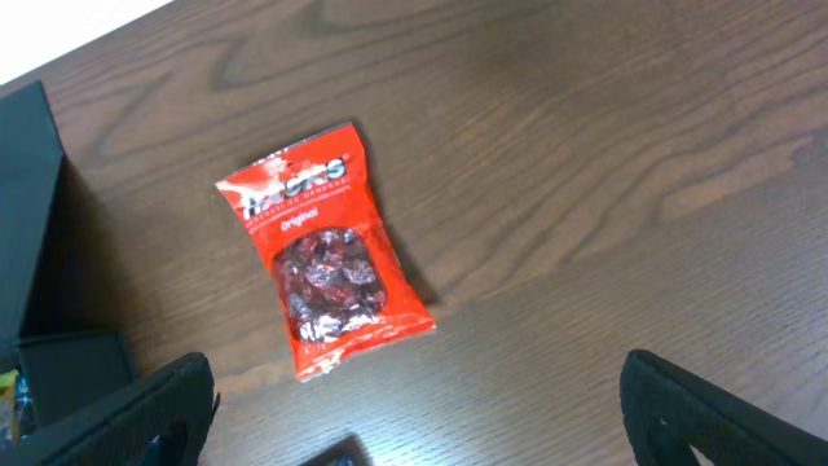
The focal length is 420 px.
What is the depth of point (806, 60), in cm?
30.8
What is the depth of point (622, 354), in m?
0.301
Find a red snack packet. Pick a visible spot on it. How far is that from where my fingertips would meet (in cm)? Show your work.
Where the fingertips would meet: pixel (409, 385), depth ≈ 9.5 cm
Red snack packet: pixel (300, 199), depth ≈ 31.6 cm
Ahead = object depth - fingertip depth = 31.6 - 9.5 = 22.1 cm
Right of the fingertips ≈ -8.2 cm
Down from the fingertips ≈ -5.8 cm
Total distance = √(ahead² + right² + down²) = √(22.1² + (-8.2)² + (-5.8)²) = 24.3 cm
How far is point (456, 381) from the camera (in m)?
0.313
